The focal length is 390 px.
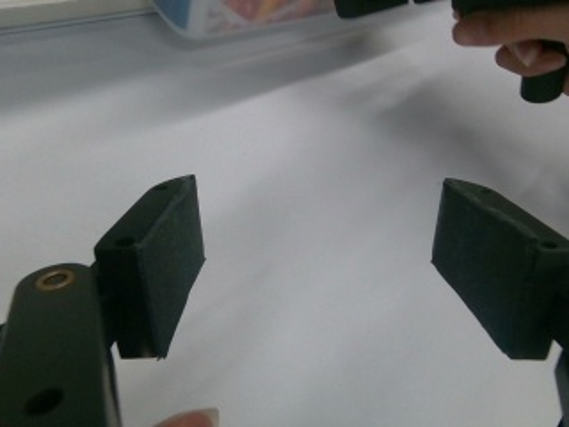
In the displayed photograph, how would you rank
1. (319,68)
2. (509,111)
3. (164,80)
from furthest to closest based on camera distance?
(509,111)
(319,68)
(164,80)

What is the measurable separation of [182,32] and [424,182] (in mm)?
166

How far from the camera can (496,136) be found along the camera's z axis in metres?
0.292

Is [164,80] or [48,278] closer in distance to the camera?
[48,278]

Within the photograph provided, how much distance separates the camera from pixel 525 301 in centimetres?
7.6

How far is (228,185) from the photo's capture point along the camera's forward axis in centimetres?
18.9

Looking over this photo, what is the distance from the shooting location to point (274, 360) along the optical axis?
155mm

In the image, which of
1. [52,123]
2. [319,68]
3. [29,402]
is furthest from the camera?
[319,68]

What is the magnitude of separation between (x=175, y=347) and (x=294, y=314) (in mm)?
51

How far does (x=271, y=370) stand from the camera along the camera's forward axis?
153 mm

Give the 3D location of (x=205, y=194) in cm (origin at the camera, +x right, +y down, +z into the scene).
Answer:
(-3.7, -0.9, 18.3)

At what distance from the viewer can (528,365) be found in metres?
0.199

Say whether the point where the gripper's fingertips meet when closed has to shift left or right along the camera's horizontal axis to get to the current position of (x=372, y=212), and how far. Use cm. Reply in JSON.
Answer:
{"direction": "right", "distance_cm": 4.1}

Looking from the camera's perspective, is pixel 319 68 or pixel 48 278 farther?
pixel 319 68

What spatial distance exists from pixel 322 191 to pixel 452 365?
107 millimetres

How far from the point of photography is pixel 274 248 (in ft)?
0.594

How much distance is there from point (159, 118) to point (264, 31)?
0.106 meters

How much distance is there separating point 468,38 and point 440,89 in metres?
0.103

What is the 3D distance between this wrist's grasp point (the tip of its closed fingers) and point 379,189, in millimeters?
125

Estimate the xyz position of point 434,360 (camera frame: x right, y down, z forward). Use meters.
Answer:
(0.071, 0.070, 0.181)

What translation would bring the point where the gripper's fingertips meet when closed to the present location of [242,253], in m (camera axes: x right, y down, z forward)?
(-0.026, 0.023, 0.067)

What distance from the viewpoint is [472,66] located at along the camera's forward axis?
329 mm

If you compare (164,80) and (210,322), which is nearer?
(210,322)

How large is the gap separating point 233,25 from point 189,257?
177 mm

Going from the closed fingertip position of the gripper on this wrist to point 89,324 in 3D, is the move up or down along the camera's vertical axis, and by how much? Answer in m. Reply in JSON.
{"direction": "down", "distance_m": 0.022}

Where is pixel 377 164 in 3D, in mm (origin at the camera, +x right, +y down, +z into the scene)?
(56, -29, 232)

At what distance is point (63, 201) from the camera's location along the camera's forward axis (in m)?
0.158
